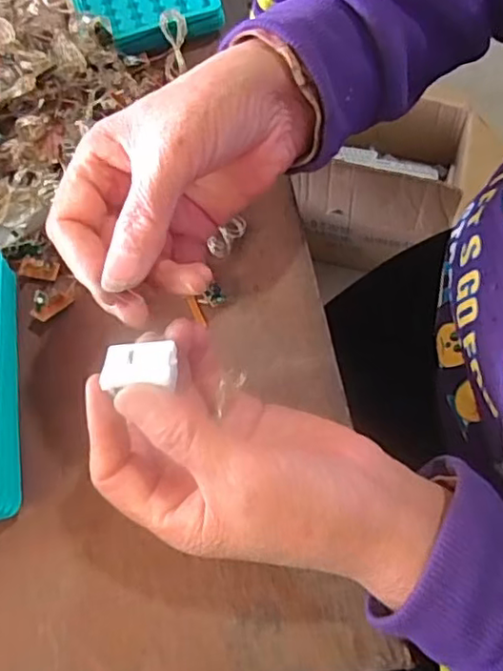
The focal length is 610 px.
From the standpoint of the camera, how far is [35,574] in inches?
11.19

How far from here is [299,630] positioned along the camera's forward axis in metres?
0.26

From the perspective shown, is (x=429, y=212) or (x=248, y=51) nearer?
(x=248, y=51)

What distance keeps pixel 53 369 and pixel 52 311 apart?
0.100 feet

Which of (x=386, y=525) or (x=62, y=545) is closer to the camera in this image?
(x=386, y=525)

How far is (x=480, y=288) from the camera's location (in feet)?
0.97

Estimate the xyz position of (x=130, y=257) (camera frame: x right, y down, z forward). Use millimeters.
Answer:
(-46, -30, 230)

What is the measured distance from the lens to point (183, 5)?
39.8cm

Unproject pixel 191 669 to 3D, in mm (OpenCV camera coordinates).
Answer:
(-24, 134, 262)

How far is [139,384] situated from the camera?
22.8cm

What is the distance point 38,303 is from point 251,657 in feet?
0.64

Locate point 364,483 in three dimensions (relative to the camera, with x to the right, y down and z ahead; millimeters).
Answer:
(43, 56, 238)

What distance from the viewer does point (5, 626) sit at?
27.8cm

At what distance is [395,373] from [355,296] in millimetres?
82

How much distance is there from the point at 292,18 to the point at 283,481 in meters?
0.19

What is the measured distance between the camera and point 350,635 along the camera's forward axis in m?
0.26

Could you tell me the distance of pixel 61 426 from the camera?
31.1cm

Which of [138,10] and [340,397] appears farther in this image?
[138,10]

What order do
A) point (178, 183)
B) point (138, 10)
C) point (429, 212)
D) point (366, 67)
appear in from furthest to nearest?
1. point (429, 212)
2. point (138, 10)
3. point (366, 67)
4. point (178, 183)

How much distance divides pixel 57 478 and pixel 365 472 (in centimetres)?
14.8

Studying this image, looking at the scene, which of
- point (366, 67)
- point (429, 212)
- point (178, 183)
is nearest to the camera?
point (178, 183)

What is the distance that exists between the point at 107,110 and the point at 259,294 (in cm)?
15.8

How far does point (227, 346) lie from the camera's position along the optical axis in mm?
312
